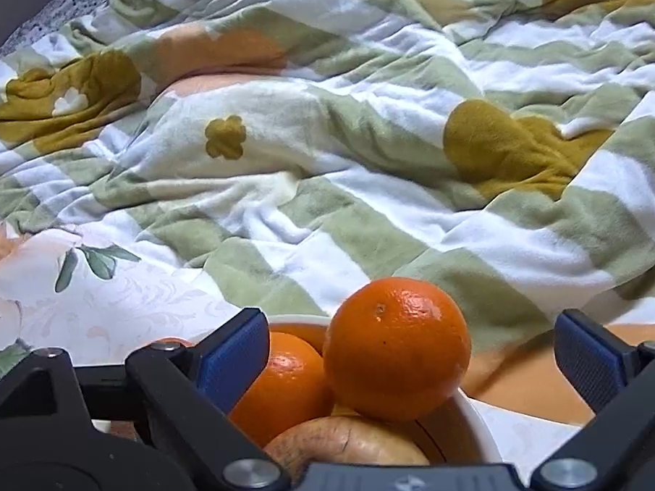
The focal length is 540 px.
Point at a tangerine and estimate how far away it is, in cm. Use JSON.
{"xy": [398, 346], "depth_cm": 18.4}
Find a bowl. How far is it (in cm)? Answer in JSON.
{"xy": [450, 434], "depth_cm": 20.3}
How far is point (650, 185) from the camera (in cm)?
50.0
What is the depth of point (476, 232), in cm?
48.5
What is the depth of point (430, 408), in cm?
18.8
